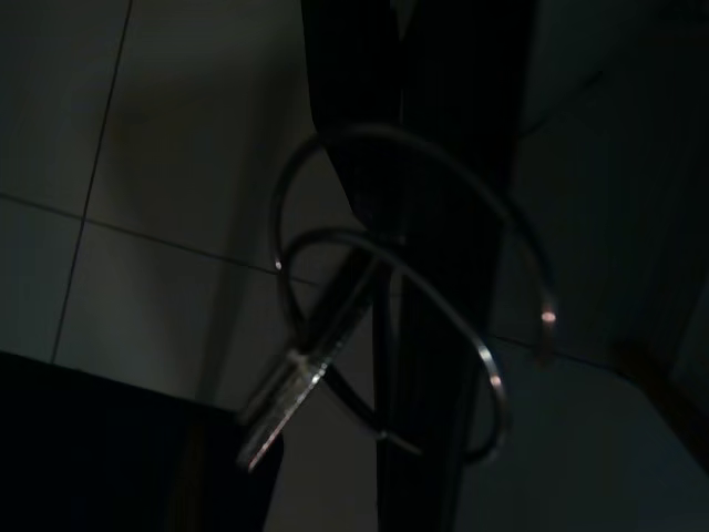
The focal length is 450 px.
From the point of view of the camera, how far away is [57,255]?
2.239 feet

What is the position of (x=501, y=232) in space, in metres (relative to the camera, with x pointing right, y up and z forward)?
(0.046, 0.009, 0.142)

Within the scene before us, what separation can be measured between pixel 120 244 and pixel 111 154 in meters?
0.153

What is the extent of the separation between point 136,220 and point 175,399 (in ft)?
0.914

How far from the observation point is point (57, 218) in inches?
27.38

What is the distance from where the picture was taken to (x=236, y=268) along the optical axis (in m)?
0.658

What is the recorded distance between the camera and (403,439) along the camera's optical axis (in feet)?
0.372

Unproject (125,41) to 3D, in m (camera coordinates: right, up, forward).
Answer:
(-0.392, 0.375, 0.764)

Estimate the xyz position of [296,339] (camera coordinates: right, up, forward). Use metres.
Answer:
(-0.018, -0.024, 0.138)

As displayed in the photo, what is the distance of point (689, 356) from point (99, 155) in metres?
0.991

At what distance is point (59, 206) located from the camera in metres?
0.698

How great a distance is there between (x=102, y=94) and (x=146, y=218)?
0.237 m

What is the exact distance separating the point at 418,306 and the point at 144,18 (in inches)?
34.02

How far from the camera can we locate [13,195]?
0.704 meters

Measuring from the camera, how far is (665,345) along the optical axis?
0.711 m

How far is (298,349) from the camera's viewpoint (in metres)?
0.136

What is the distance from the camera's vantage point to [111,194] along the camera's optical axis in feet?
2.295
